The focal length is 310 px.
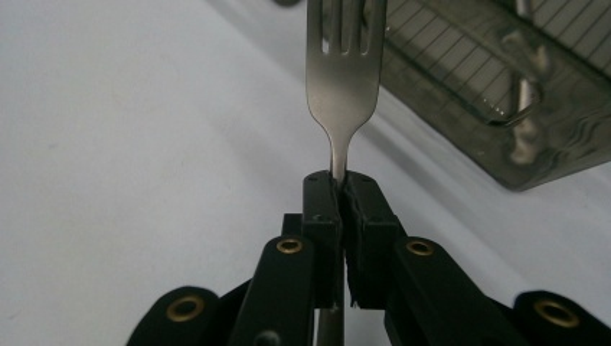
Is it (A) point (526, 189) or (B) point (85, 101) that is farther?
(B) point (85, 101)

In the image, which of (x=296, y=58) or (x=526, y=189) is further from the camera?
(x=296, y=58)

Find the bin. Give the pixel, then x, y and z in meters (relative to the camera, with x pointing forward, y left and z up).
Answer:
(497, 92), at (0.176, -0.109, 0.045)

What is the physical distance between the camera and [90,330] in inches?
5.51

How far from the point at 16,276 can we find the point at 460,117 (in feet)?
0.731

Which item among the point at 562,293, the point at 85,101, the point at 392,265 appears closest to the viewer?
the point at 392,265

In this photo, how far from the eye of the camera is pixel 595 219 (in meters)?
0.155

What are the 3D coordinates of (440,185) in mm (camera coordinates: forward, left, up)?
(160, -69, -6)

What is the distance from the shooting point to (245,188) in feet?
0.524

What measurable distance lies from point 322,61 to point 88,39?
180mm

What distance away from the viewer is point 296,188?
160 millimetres

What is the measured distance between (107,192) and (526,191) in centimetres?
21.5

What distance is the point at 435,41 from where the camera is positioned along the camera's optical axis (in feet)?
0.610

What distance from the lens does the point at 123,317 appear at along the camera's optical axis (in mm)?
141

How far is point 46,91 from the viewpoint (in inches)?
7.01

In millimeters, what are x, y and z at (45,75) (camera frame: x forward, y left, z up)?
(181, 152, 57)

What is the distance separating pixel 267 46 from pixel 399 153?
0.326 feet

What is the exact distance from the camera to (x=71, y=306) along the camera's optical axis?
0.143 metres
